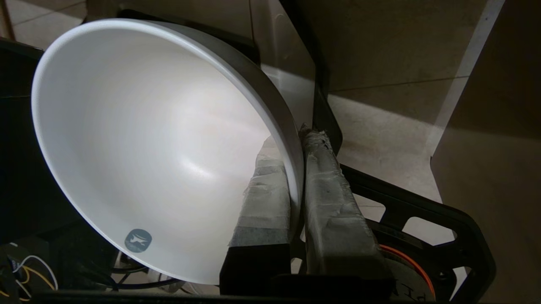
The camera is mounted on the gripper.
camera to the point at (448, 136) distance pls
(Unit: cm) Tell me briefly. Answer: The point at (448, 136) sits about 55.7 cm away.
Report the depth value at the floor located at (380, 127). (Unit: cm) Tell me briefly. Answer: 63.6 cm, roughly.
Which one is deeper in the image, the point at (516, 123) or the point at (340, 108)? Tell me briefly. Answer: The point at (340, 108) is further away.
Depth reading at the point at (104, 259) (cm)? Tell me briefly. Answer: That's 68.4 cm.
What's the distance from my viewpoint to the point at (519, 150) (cm)? Tell me briefly. Answer: I'd say 32.1 cm.
Quick one: the point at (479, 99) nearer the lens than the point at (356, 159)? Answer: yes
What's the length of the vector from the floor located at (380, 127) to the point at (448, 136) (cm)? Tell me briefly. Answer: Straight line: 13.9 cm.
